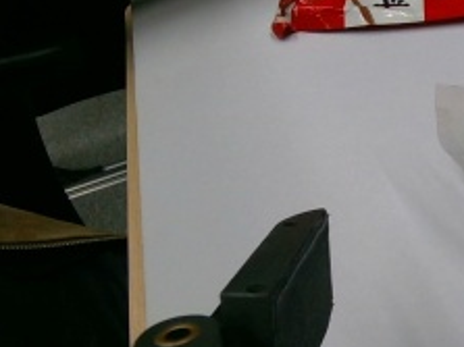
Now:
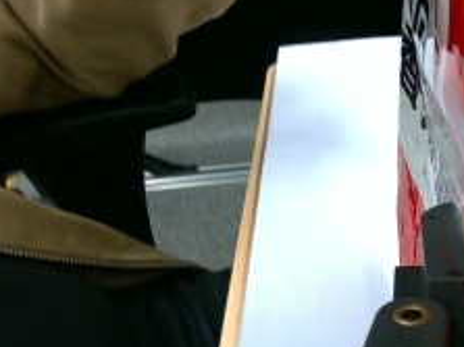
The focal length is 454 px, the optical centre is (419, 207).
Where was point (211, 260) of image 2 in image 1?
hidden
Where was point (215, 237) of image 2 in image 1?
hidden
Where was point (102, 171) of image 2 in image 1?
out of view
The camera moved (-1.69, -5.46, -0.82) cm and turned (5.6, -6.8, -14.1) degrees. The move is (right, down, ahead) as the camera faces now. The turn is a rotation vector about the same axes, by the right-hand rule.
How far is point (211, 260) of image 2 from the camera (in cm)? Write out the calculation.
Match in image 1: hidden, so can't triangulate
Depth by eye ~ 113.7 cm
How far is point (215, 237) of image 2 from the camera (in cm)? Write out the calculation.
Match in image 1: hidden, so can't triangulate
Depth by eye ~ 118.8 cm
